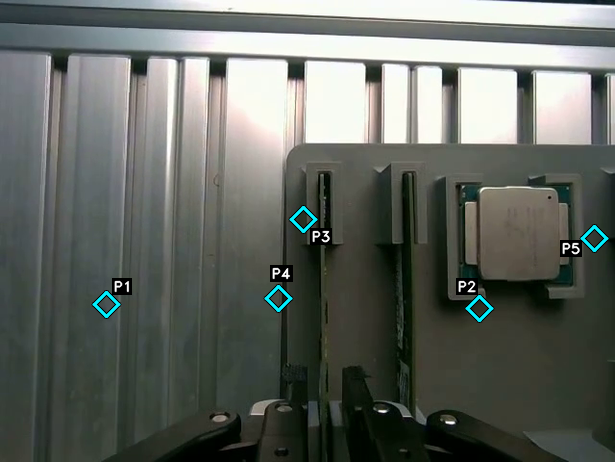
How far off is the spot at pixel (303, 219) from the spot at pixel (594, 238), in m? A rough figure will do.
0.15 m

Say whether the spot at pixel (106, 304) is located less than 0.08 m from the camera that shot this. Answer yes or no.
no

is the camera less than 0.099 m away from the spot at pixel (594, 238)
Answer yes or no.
no

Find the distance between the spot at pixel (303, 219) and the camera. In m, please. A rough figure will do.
0.18 m

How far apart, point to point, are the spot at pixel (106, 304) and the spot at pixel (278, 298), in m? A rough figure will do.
0.08 m

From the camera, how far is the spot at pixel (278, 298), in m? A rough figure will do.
0.19 m

